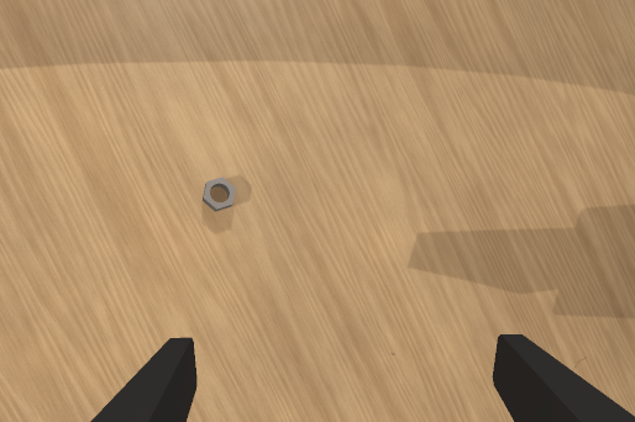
Going 4 inches along the direction the fingers point: short of the surface at (470, 156) still? Write 1 for yes and 0 for no. 1
State the lateral offset of the nut with respect to the gripper tips. Give it in inches. Count right as positive. -1.8
How far away is the surface at (53, 256) from the hand's fingertips? Give it in inches. 5.3
Is the surface at (470, 156) left or right of the gripper, and by how much? Give it in inches. Positive means right. 3.1
Q: fingertip offset to the surface at (461, 172) in gripper frame? Give it in inches. Positive means right and up and forward. [2.9, 0.9, 5.8]
